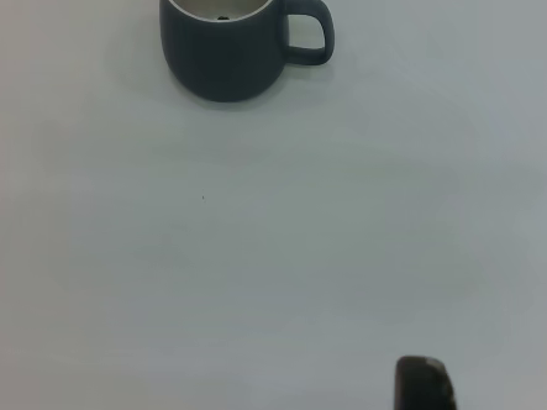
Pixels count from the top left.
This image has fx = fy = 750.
> Camera-wise, the point at <135, 282> or the point at <26, 31>, which is closer?
(A) the point at <135, 282>
(B) the point at <26, 31>
A
> So how far away from us is the point at <161, 120> in this picture?
(A) 0.206 m
(B) 0.338 m
(C) 0.125 m
(D) 0.557 m
D
> How far away does the point at <352, 87> sit from the point where this was shot?
(A) 0.945 m
(B) 0.570 m
(C) 0.208 m
(D) 0.344 m
B
> the camera and the point at <247, 143> more than 0.3 m apart?
(A) No
(B) Yes
B
